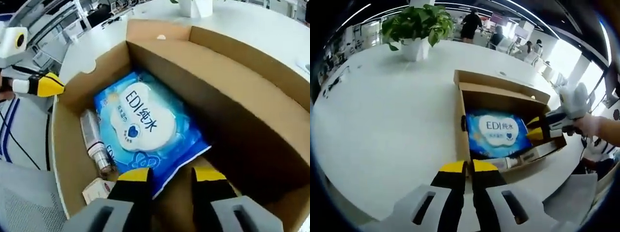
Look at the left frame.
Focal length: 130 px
Q1. What's the z-distance of the blue pack at (142, 128) from the camera? In cm, please.
A1. 15.6

Q2. Which lies at the greater depth: the open box at (273, 118) or point (162, 28)?
A2. point (162, 28)

Q3. Estimate depth: point (227, 100). In cm, please.
A3. 8.3

Q4. Is point (104, 177) or point (250, 124) the nearer one?
A4. point (250, 124)

Q5. Camera-to-point (165, 205) range? In cm, please.
A5. 12.7

Q6. Work out how far point (105, 117) is from the camera's viewpoint. In cm, please.
A6. 19.4

